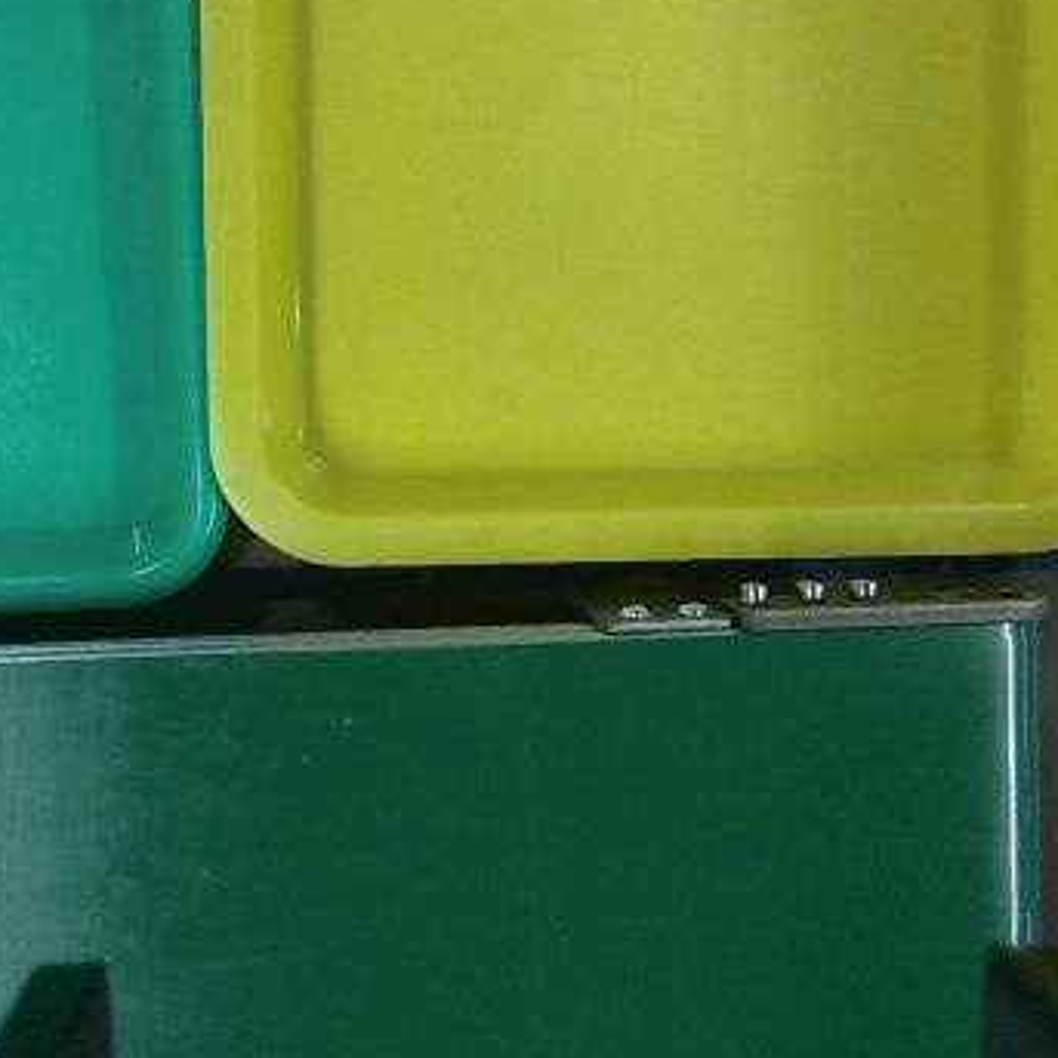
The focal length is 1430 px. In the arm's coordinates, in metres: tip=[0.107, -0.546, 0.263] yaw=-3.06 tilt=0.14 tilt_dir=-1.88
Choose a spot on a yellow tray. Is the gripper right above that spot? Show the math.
Yellow tray: pixel (673, 134)
Spot straight below the gripper: (441, 720)
Error right in the image ≈ 0.074 m
Error up in the image ≈ 0.160 m
Image right, in the arm's axes = (cos(yaw), sin(yaw)) = (cos(-3.06), sin(-3.06)) = (-0.997, -0.082)
Image up, in the arm's axes = (-sin(yaw), cos(yaw)) = (0.082, -0.997)
Move = error right * image right + error up * image up = 0.074 * (-0.997, -0.082) + 0.160 * (0.082, -0.997) = (-0.061, -0.166) m
New position = tip + move = (0.107, -0.546) + (-0.061, -0.166) = (0.046, -0.712) m
Length of the move = sqrt((-0.061)^2 + (-0.166)^2) = 0.177 m
Lined up (within 0.02 m)? 0.177 >= 0.02, so no
